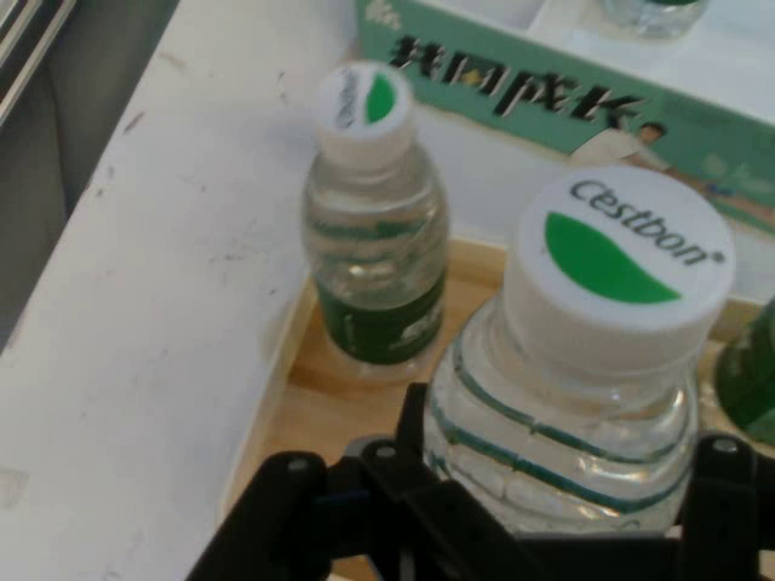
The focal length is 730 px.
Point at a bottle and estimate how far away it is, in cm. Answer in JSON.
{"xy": [375, 217], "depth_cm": 23.7}
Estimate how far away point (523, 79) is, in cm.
39.4
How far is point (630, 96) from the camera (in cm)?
36.8
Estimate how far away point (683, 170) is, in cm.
39.5
